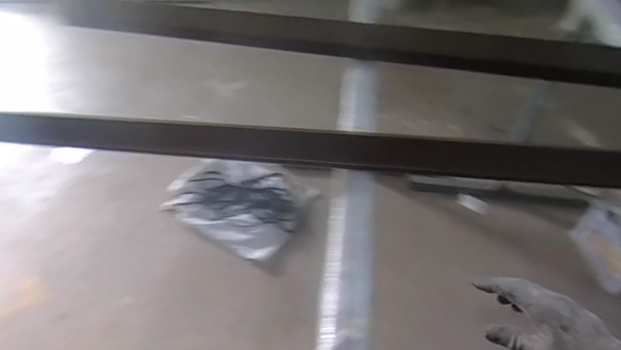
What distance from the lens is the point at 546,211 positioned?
151.5 centimetres

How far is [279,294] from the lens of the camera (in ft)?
4.761

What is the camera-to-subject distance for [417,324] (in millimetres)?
1256

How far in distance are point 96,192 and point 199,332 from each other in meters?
0.957

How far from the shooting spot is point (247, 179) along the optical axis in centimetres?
178.7

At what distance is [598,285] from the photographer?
53.55 inches

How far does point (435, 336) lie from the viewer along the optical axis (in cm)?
124.2

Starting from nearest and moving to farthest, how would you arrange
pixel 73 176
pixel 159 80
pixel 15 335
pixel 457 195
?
pixel 15 335 → pixel 457 195 → pixel 73 176 → pixel 159 80

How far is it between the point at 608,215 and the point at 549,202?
0.188m

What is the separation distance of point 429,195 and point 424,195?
2.6 centimetres

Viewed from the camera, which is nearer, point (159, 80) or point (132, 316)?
point (132, 316)

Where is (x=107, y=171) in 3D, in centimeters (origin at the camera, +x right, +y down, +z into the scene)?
(-101.8, -1.6, 187.0)

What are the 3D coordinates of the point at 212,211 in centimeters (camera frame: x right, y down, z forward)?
(-45.0, 16.5, 171.3)

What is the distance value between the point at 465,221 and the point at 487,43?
103.7cm

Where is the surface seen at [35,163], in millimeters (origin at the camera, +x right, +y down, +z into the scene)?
(-1370, -58, 1862)

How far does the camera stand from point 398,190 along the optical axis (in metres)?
1.702

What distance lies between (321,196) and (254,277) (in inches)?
18.88

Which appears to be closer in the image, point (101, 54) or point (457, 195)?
point (457, 195)

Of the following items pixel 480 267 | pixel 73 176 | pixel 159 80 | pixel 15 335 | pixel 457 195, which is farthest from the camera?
pixel 159 80

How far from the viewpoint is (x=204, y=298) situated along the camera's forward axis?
1446 mm

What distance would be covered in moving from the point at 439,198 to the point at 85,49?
2062mm

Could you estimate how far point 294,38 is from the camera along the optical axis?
1.023 meters

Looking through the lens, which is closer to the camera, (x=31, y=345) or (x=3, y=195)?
(x=31, y=345)
